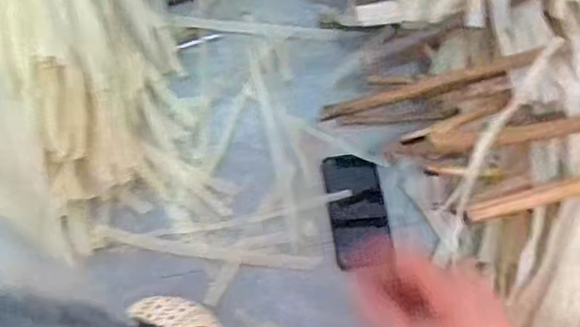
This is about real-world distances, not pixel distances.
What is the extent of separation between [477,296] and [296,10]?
27.16 inches

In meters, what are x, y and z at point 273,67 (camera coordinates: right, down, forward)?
(-0.025, -0.146, 0.828)

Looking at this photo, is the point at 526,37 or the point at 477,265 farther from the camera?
the point at 477,265

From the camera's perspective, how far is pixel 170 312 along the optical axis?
0.654 meters

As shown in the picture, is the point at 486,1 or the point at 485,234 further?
the point at 485,234

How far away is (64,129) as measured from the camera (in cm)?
73.0

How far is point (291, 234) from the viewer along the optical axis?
28.55 inches

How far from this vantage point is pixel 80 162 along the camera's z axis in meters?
0.730

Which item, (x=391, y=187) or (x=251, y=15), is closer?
(x=391, y=187)

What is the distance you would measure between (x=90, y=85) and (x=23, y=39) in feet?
0.333

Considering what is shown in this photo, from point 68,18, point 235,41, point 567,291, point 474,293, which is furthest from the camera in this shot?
point 235,41

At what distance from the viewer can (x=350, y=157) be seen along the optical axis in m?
0.766

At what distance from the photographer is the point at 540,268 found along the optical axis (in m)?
0.573

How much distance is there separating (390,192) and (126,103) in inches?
15.44

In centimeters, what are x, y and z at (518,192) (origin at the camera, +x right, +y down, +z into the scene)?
(24.6, 3.1, 58.5)

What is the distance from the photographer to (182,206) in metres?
0.741

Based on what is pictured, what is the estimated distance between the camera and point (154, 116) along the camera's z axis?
78.9cm

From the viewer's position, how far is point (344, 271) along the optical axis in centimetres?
70.5

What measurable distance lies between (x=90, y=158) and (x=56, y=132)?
0.177 feet

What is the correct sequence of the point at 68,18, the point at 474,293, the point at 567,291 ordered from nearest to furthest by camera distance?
the point at 474,293
the point at 567,291
the point at 68,18

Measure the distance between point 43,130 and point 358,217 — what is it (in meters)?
0.436

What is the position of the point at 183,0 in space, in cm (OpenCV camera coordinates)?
(-17.3, -26.5, 88.2)

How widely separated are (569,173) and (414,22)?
241 mm
